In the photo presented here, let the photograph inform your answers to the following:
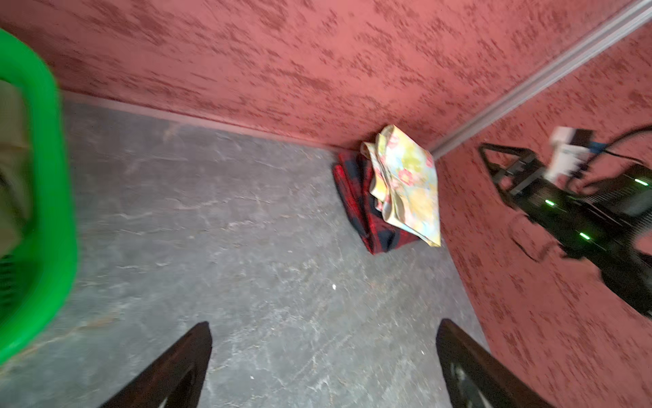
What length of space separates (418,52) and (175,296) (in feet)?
1.64

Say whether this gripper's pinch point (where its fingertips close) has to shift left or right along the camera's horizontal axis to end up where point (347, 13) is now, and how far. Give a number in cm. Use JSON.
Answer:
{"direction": "right", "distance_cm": 3.3}

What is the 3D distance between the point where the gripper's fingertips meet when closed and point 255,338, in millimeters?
248

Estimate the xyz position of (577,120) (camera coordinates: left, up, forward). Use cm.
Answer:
(-57.7, 17.4, 52.0)

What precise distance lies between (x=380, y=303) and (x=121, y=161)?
45.7cm

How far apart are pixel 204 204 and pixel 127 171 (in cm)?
9.6

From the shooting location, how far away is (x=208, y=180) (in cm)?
34.6

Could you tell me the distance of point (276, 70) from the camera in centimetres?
35.7

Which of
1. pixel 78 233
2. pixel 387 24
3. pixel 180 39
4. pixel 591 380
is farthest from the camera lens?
pixel 591 380

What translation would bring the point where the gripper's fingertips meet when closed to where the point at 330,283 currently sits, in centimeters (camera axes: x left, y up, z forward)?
(-1.3, -7.9, 30.3)

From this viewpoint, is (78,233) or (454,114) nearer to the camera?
(78,233)

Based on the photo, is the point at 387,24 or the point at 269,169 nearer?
the point at 387,24

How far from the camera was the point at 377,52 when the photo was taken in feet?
1.23

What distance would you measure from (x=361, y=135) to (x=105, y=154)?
0.48 m

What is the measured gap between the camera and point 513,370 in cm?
60.6

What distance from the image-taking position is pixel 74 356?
0.21 m

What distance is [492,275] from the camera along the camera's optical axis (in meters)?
0.65

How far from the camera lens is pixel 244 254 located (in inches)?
13.08

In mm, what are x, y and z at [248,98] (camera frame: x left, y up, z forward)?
(128, 165, 392)

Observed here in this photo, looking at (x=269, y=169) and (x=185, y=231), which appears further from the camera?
(x=269, y=169)

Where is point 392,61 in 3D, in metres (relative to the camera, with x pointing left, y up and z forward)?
(-0.119, 0.229, 0.399)

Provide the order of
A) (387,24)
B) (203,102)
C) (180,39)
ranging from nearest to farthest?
(180,39), (387,24), (203,102)

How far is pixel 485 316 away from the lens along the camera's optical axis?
25.93 inches

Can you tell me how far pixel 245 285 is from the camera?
0.32 metres

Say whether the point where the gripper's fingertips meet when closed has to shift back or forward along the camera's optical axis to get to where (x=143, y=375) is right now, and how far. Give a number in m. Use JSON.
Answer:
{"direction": "back", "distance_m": 0.027}

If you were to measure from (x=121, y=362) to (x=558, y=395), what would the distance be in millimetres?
862

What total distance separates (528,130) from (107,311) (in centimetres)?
86.9
